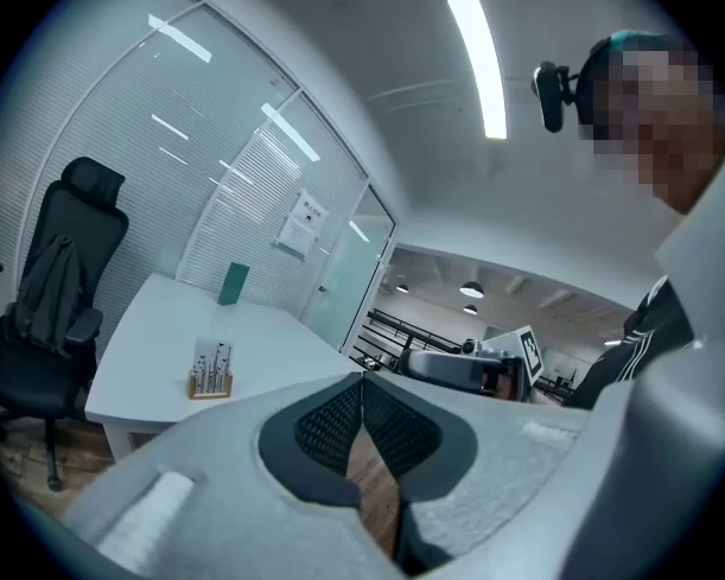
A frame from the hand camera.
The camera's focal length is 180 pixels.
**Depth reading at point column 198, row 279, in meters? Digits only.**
0.89

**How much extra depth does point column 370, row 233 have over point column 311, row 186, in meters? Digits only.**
0.85

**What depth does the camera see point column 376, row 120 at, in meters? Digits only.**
1.57

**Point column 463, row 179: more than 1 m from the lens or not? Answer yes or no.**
yes

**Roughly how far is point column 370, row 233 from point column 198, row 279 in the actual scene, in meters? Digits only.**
1.84

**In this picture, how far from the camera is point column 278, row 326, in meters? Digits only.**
1.02

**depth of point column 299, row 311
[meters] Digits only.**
1.62

